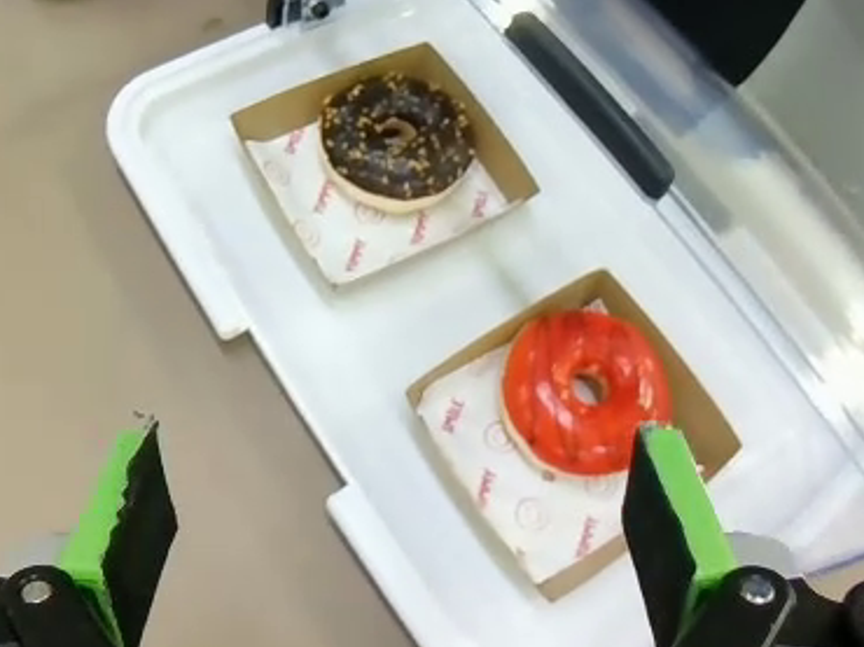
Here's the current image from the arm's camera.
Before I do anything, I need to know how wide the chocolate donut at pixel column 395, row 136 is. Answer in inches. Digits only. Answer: 3.5
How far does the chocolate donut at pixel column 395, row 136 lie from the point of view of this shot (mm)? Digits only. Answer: 503
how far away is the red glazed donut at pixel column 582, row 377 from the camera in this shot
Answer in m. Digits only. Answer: 0.443
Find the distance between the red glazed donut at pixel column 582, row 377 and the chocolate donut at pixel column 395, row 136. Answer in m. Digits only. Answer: 0.178
